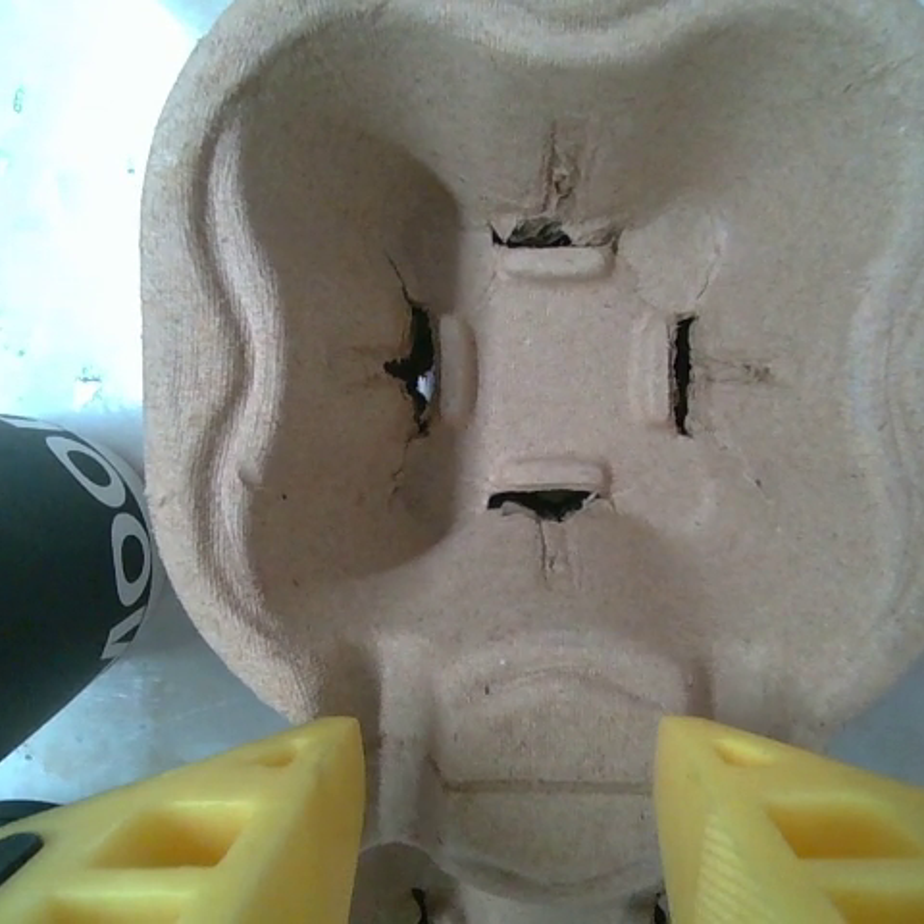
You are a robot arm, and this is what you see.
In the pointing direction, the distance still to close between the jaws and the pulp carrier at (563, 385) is 5.6cm.
